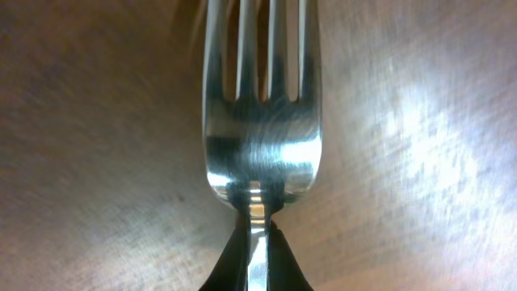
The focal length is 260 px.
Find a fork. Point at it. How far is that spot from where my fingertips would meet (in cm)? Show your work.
Where the fingertips would meet: pixel (255, 240), depth ≈ 9.5 cm
Fork: pixel (261, 133), depth ≈ 6.6 cm
Forward = object depth - fingertip depth = 6.6 - 9.5 = -2.9 cm
Right of the fingertips ≈ 0.1 cm
Down from the fingertips ≈ -3.8 cm
Distance = √(forward² + right² + down²) = √((-2.9)² + 0.1² + (-3.8)²) = 4.8 cm
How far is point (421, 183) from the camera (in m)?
0.086
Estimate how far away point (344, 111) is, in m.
0.072
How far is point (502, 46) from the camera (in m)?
0.065
